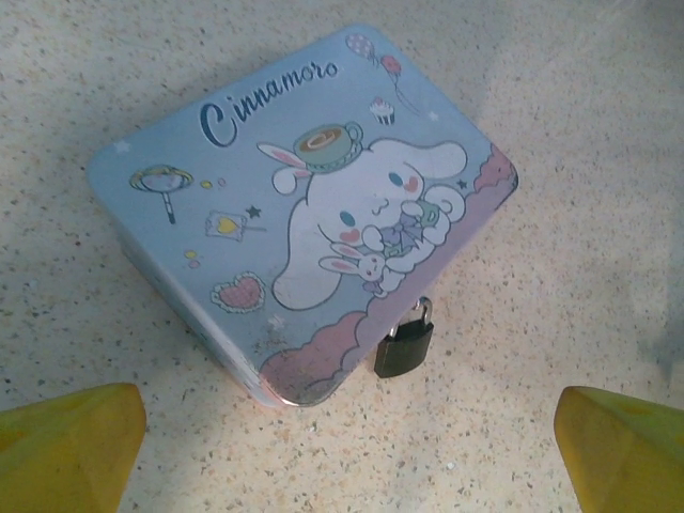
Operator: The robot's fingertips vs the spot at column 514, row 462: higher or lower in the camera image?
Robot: higher
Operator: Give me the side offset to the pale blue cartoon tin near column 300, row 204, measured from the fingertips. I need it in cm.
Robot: left 2.1
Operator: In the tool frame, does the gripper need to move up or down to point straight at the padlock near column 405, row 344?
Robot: down
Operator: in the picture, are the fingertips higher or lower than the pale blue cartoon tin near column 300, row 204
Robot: lower
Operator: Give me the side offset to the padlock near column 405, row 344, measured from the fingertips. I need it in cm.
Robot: right 3.0
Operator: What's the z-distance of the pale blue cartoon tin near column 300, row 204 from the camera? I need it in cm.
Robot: 17.7
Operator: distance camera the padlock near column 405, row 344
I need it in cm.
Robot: 21.8
